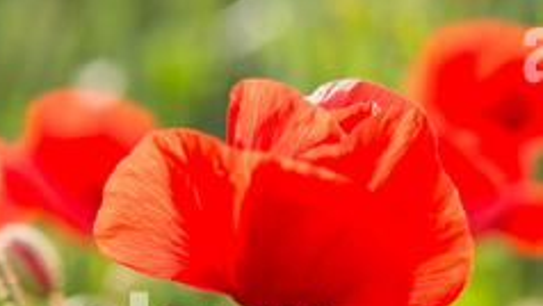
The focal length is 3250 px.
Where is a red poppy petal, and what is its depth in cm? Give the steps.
Location: (350, 252)
Edge pixels: (240, 229), (466, 275)
Apparent size = sqrt((466 - 240)^2 + (275 - 229)^2) = 231 px
True size ≈ 4.4 cm
Depth = focal length * true size / apparent size = 3250 * 4.4 / 231 = 61.9 cm
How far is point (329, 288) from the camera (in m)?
0.64
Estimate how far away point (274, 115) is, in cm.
63.4
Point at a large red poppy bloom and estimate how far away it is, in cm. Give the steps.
Location: (300, 208)
Edge pixels: (108, 186), (468, 236)
Apparent size = sqrt((468 - 108)^2 + (236 - 186)^2) = 363 px
True size ≈ 7.0 cm
Depth = focal length * true size / apparent size = 3250 * 7.0 / 363 = 62.7 cm
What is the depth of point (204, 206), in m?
0.63
